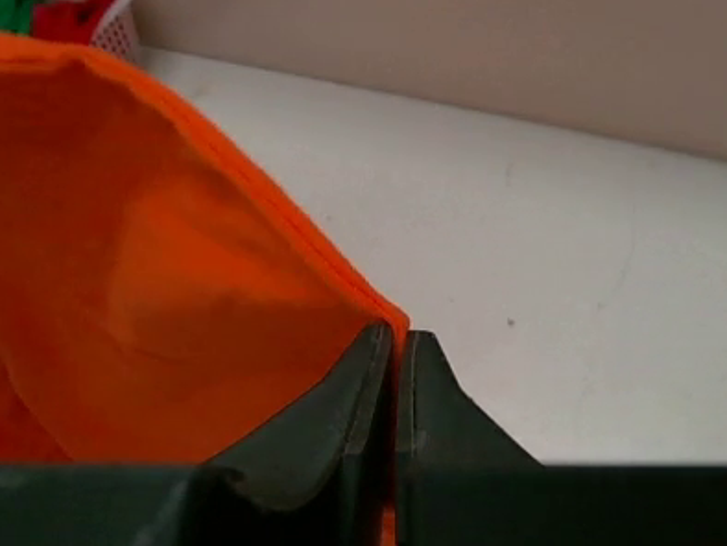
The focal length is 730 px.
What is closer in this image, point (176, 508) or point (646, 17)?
point (176, 508)

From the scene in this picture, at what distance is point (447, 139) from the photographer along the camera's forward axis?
71.3 centimetres

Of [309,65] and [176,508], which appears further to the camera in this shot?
[309,65]

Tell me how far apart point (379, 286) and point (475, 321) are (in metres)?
0.093

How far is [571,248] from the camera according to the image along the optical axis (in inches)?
23.98

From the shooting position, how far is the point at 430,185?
686 millimetres

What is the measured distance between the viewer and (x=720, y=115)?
23.05 inches

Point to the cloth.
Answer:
(78, 240)

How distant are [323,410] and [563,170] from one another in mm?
600

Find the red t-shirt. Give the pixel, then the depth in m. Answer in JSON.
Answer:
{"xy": [78, 11], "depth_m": 0.814}

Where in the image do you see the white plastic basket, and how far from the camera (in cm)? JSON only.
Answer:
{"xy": [120, 6], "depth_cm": 79.9}

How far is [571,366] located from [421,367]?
0.462 metres

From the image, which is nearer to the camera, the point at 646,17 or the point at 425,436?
the point at 425,436

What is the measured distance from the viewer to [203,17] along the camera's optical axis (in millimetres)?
806

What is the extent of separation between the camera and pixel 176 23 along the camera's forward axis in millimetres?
839

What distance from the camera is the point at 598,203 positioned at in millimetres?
627

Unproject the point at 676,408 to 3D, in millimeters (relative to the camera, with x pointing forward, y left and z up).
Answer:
(512, -230, -100)

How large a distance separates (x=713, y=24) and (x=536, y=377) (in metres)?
0.300

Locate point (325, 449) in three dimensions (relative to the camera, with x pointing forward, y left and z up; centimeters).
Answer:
(8.7, 0.4, -2.1)

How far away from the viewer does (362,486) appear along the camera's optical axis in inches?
3.49
